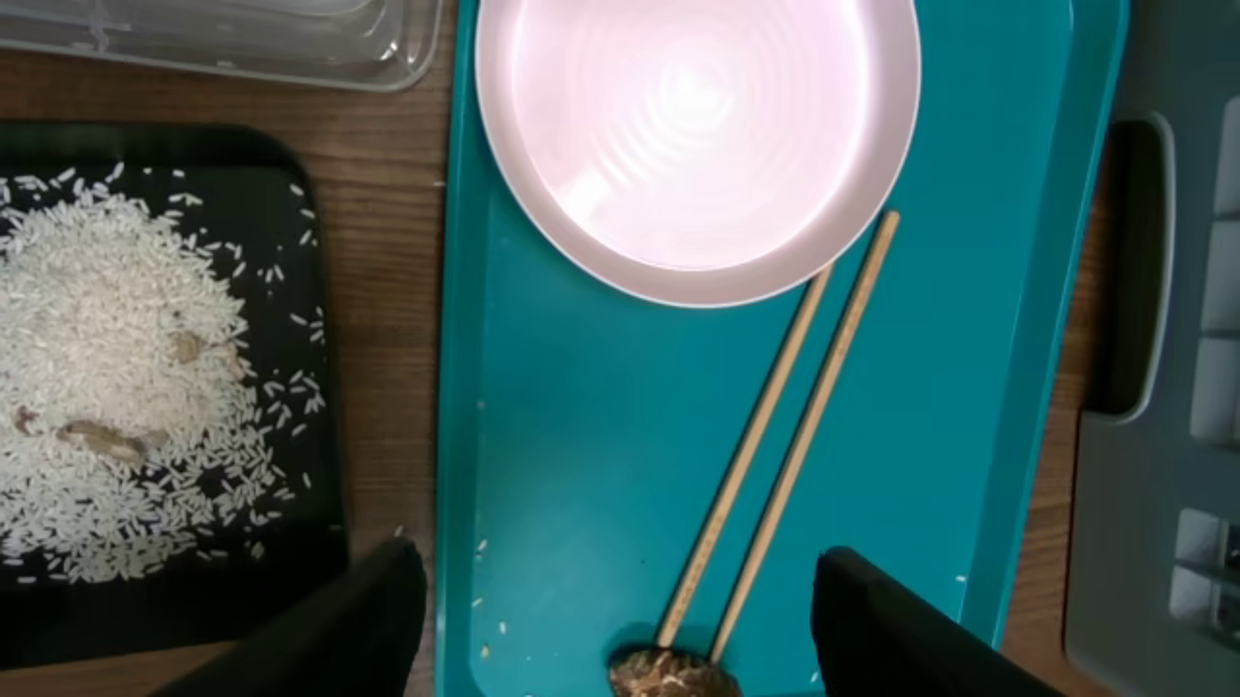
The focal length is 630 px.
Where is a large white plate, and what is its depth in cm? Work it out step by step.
Position in the image: (700, 122)
Edges: (495, 152), (905, 152)
Size in pixels = 905 - 495 = 410 px
Physical size ≈ 17.5 cm
Depth = focal length · physical size / size in pixels = 630 · 17.5 / 410 = 26.9 cm
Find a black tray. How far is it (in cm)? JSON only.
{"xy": [204, 601], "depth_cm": 26.3}
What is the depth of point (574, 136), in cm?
25.9
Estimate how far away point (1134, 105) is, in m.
0.301
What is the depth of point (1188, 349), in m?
0.292
